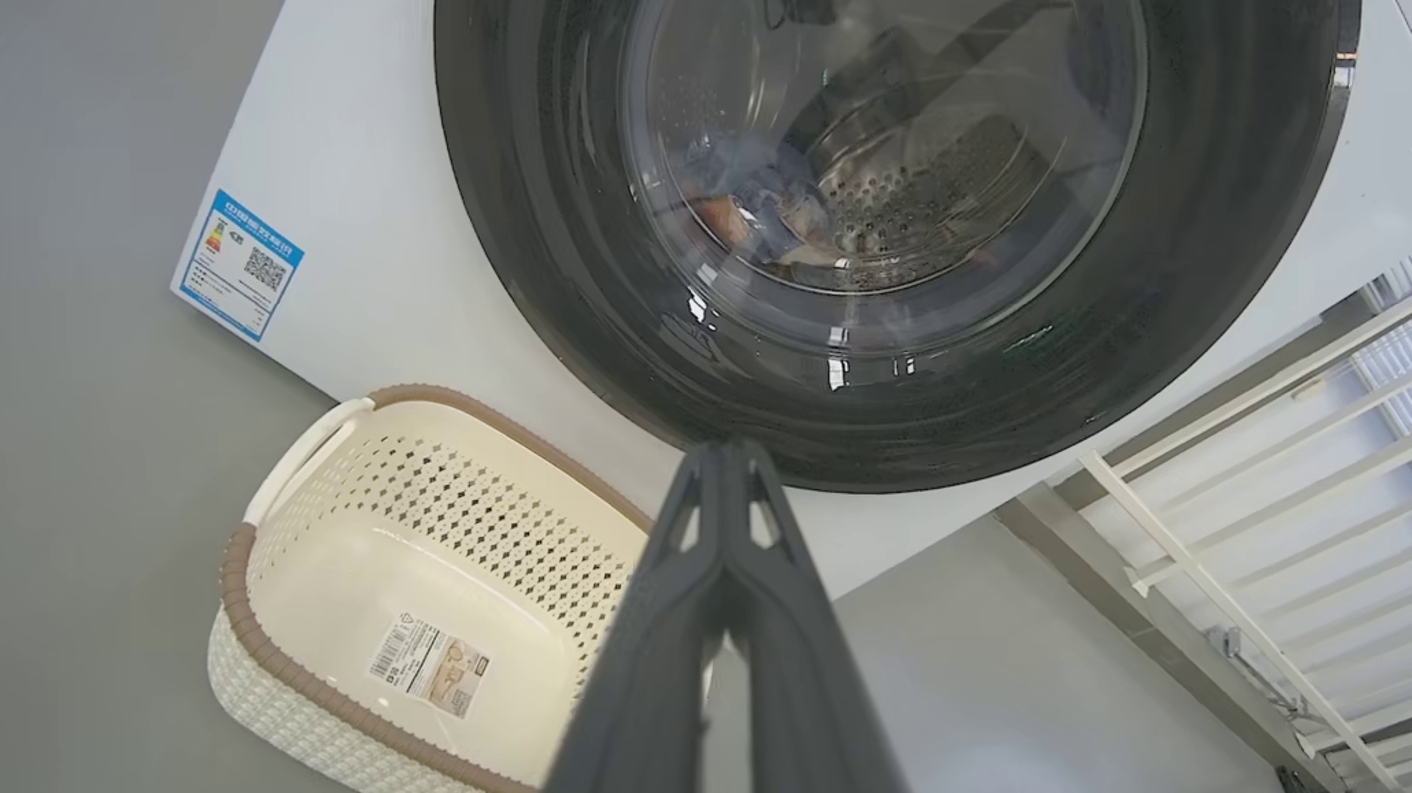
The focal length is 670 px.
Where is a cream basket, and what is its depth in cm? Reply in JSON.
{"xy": [436, 548], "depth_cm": 52.7}
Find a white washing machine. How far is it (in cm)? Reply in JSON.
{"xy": [1069, 182], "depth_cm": 39.1}
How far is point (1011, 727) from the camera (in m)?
0.94
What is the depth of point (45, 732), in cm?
31.7
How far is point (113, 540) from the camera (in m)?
0.39
